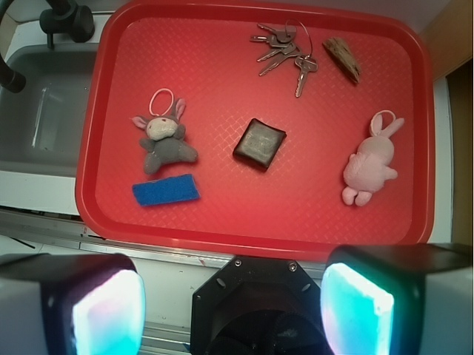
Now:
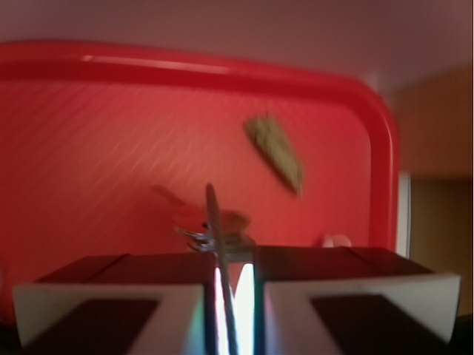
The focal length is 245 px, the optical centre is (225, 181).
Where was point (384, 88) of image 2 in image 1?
[417, 25]
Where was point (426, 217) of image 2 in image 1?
[460, 113]
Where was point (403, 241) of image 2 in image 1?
[445, 134]
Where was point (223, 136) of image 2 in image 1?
[309, 49]
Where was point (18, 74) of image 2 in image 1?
[205, 14]
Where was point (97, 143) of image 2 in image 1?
[241, 48]
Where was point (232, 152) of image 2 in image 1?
[314, 57]
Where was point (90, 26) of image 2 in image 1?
out of view
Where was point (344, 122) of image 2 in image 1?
[391, 47]
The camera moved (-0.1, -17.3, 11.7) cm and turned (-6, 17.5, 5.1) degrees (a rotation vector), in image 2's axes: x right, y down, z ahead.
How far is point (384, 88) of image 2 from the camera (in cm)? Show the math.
In image 1: (417, 25)
Lens distortion: too large to triangulate
Depth by eye ≈ 20.4 cm
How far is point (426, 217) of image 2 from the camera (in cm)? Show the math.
In image 1: (460, 113)
Lens distortion: too large to triangulate
Depth by eye ≈ 21.7 cm
